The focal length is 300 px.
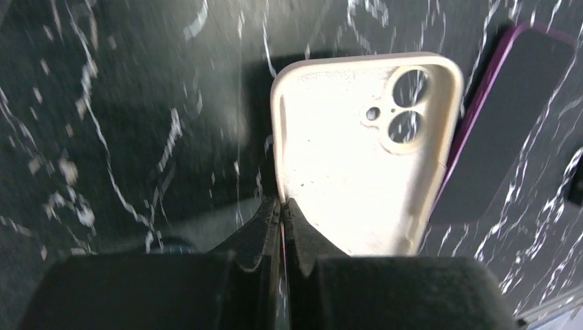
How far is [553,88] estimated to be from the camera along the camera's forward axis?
20.9cm

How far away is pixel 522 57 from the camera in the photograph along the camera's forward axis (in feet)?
0.60

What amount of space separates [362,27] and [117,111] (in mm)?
115

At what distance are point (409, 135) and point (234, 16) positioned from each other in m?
0.12

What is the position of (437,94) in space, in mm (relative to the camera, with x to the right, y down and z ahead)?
(81, -39, 158)

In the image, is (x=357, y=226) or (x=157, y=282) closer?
(x=157, y=282)

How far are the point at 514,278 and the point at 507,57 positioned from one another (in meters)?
0.32

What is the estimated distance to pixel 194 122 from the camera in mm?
130

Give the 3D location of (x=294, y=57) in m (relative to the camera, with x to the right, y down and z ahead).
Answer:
(0.004, -0.050, 0.135)

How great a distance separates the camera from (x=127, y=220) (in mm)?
137

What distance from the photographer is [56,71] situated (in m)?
0.10

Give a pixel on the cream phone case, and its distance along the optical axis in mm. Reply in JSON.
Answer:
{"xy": [350, 165], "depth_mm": 155}

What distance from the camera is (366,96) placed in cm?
14.0

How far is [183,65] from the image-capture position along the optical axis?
0.389 feet

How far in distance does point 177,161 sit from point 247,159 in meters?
0.03

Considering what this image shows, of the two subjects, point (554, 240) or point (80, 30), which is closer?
point (80, 30)

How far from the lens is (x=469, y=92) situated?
192 millimetres

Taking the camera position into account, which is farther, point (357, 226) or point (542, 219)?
point (542, 219)
